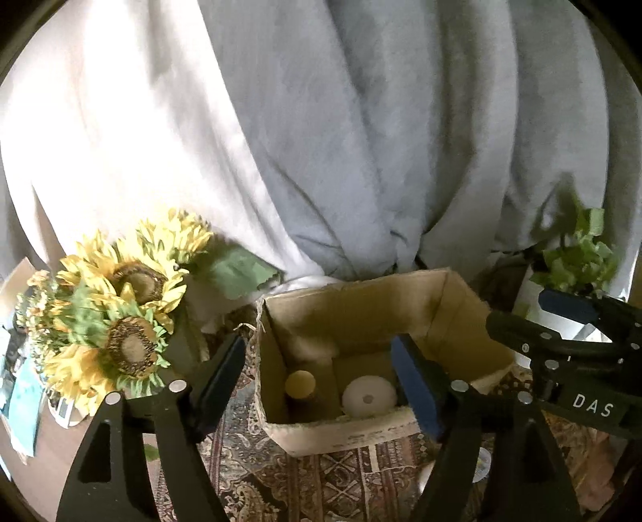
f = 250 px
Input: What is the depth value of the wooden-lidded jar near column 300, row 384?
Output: 28.1 centimetres
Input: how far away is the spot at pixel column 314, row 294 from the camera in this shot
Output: 26.8 centimetres
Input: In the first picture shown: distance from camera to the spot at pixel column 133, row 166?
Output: 22.3 centimetres
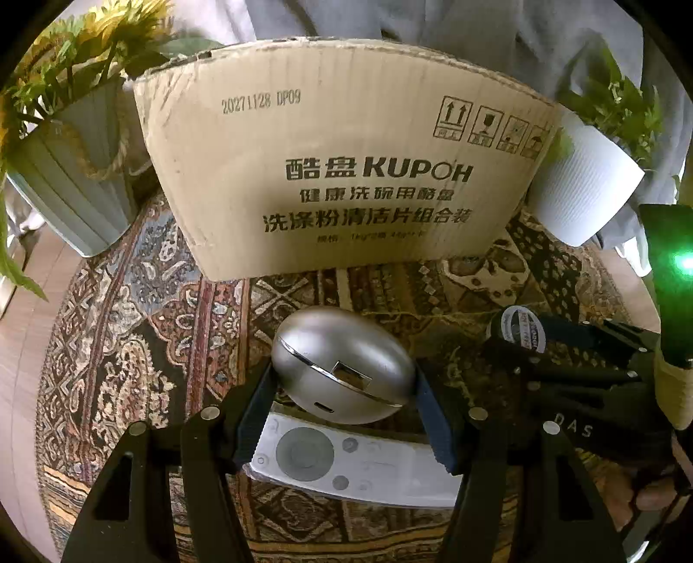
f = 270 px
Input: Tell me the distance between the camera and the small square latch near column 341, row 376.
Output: 9.3 centimetres
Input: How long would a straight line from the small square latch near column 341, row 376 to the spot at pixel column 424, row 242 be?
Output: 12.4 centimetres
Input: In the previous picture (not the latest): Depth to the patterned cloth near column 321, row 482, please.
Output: 21.5 centimetres
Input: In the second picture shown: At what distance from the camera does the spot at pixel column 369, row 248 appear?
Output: 17.8 centimetres
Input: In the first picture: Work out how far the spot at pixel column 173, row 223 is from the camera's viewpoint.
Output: 20.4 centimetres
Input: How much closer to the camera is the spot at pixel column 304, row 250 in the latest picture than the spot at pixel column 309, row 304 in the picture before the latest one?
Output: 10.8 centimetres
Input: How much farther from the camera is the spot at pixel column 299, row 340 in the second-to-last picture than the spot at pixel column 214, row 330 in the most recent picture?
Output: 14.9 centimetres
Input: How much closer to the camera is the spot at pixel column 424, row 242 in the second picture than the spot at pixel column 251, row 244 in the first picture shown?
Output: 13.1 centimetres
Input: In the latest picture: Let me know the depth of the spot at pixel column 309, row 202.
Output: 13.4 centimetres
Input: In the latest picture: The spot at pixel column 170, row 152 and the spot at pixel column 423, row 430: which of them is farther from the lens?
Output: the spot at pixel column 423, row 430
